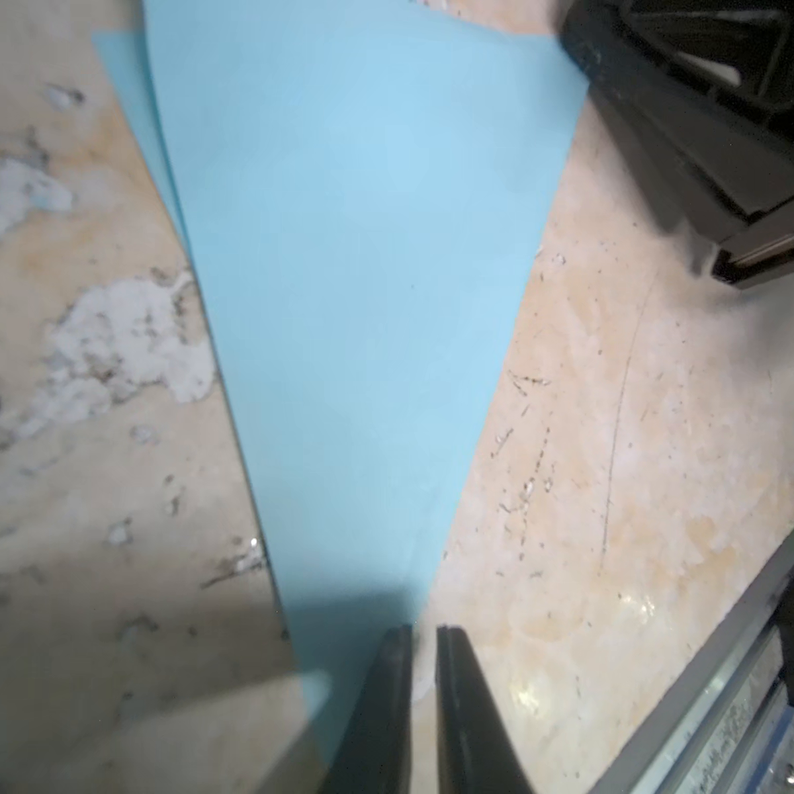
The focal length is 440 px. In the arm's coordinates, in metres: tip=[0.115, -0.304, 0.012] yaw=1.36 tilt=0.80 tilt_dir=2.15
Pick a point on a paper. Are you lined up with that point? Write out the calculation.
Paper: pixel (366, 276)
Where the gripper would land, going straight down: (412, 636)
Gap right in the image ≈ -0.014 m
Gap up in the image ≈ 0.076 m
Image right, in the arm's axes = (cos(yaw), sin(yaw)) = (cos(1.36), sin(1.36)) = (0.209, 0.978)
Image up, in the arm's axes = (-sin(yaw), cos(yaw)) = (-0.978, 0.209)
Move = gap right × image right + gap up × image up = -0.014 × (0.209, 0.978) + 0.076 × (-0.978, 0.209) = (-0.077, 0.002) m
Goal = tip + move = (0.115, -0.304) + (-0.077, 0.002) = (0.038, -0.302) m
Distance to move = √((-0.077)² + 0.002²) = 0.077 m
Lined up (within 0.02 m)? 0.077 ≥ 0.02, so no
